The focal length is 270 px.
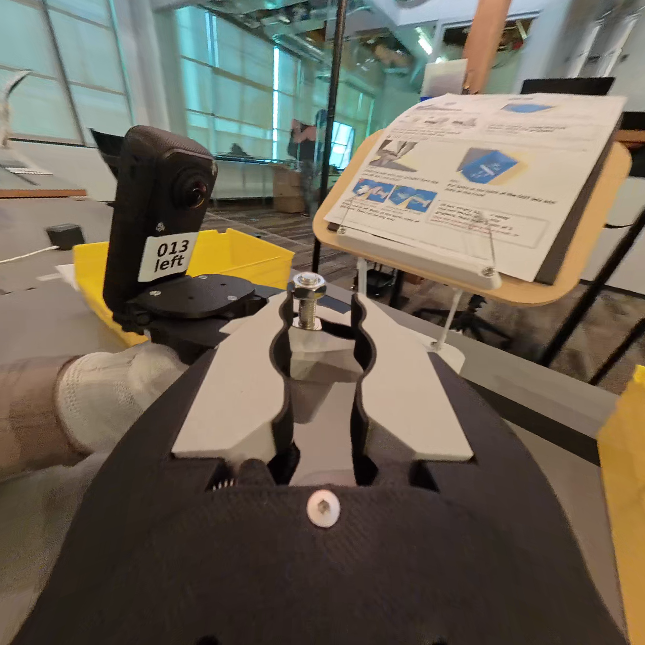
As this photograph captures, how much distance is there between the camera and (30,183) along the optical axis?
1.370 metres

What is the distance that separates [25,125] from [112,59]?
57.18 inches

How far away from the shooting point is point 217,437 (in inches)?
2.57

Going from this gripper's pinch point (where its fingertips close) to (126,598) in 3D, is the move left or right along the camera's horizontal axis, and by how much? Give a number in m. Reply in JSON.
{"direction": "left", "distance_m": 0.029}

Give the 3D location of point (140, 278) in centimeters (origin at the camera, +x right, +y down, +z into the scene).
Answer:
(-10.5, -2.6, 15.6)

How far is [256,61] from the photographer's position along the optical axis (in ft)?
16.123

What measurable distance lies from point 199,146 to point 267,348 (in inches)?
4.86

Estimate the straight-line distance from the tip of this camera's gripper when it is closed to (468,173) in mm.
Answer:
339

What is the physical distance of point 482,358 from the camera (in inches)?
18.27

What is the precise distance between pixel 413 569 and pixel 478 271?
305 millimetres

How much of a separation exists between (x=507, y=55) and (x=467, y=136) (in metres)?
4.329

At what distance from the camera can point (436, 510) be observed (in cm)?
5.0

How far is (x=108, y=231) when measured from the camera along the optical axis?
972 millimetres

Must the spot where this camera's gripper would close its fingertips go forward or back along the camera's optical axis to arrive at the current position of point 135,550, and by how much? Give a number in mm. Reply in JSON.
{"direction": "back", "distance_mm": 108}

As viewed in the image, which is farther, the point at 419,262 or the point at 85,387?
the point at 419,262

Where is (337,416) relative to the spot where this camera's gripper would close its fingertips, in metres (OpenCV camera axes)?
(0.018, 0.127, 0.171)

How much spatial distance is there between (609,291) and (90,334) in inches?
190.71

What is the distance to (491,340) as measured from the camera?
1.963 metres

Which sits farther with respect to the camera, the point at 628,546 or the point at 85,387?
the point at 628,546

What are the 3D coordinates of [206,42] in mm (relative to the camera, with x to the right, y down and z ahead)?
(-1809, -4382, 4230)

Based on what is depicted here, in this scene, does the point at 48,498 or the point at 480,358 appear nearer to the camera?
the point at 48,498

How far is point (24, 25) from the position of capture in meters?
3.052

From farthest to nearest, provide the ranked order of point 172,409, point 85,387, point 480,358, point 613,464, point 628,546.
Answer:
1. point 480,358
2. point 613,464
3. point 628,546
4. point 85,387
5. point 172,409

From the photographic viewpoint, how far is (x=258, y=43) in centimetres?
482.2

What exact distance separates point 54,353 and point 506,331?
8.318 feet

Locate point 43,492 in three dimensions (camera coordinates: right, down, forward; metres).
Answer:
(-0.229, 0.140, 0.223)

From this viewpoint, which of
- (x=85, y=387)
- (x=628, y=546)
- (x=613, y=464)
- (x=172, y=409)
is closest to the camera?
(x=172, y=409)
